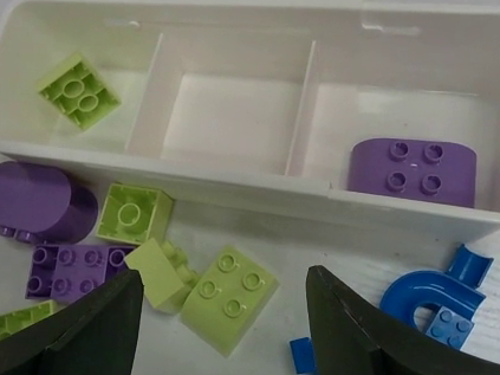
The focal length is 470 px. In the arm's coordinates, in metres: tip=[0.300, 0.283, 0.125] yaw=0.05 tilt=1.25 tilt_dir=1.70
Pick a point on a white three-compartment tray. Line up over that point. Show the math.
White three-compartment tray: pixel (252, 95)
Spot straight below the gripper: (275, 323)
Offset right in the picture ≈ -0.007 m
Offset up in the picture ≈ 0.135 m
Picture right, in the arm's axes = (cos(yaw), sin(yaw)) = (cos(0.05), sin(0.05)) = (0.999, 0.050)
Picture up, in the arm's axes = (-sin(yaw), cos(yaw)) = (-0.050, 0.999)
Move = offset right · picture right + offset up · picture up = -0.007 · (0.999, 0.050) + 0.135 · (-0.050, 0.999) = (-0.014, 0.135) m
Target = tip + move = (0.300, 0.283) + (-0.014, 0.135) = (0.286, 0.418) m
Length of the move = √((-0.014)² + 0.135²) = 0.136 m
Lined up already (within 0.02 m)? 0.136 ≥ 0.02, so no
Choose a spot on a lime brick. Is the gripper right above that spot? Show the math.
Lime brick: pixel (226, 302)
Spot straight below the gripper: (275, 323)
Offset right in the picture ≈ -0.020 m
Offset up in the picture ≈ 0.008 m
Picture right, in the arm's axes = (cos(yaw), sin(yaw)) = (cos(0.05), sin(0.05)) = (0.999, 0.050)
Picture up, in the arm's axes = (-sin(yaw), cos(yaw)) = (-0.050, 0.999)
Move = offset right · picture right + offset up · picture up = -0.020 · (0.999, 0.050) + 0.008 · (-0.050, 0.999) = (-0.020, 0.007) m
Target = tip + move = (0.300, 0.283) + (-0.020, 0.007) = (0.280, 0.290) m
Length of the move = √((-0.020)² + 0.007²) = 0.021 m
Lined up (within 0.02 m)? 0.021 ≥ 0.02, so no
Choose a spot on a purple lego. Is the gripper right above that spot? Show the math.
Purple lego: pixel (433, 172)
Spot straight below the gripper: (275, 323)
Offset right in the picture ≈ 0.084 m
Offset up in the picture ≈ 0.065 m
Picture right, in the arm's axes = (cos(yaw), sin(yaw)) = (cos(0.05), sin(0.05)) = (0.999, 0.050)
Picture up, in the arm's axes = (-sin(yaw), cos(yaw)) = (-0.050, 0.999)
Move = offset right · picture right + offset up · picture up = 0.084 · (0.999, 0.050) + 0.065 · (-0.050, 0.999) = (0.081, 0.069) m
Target = tip + move = (0.300, 0.283) + (0.081, 0.069) = (0.381, 0.352) m
Length of the move = √(0.081² + 0.069²) = 0.106 m
Lined up (within 0.02 m)? 0.106 ≥ 0.02, so no
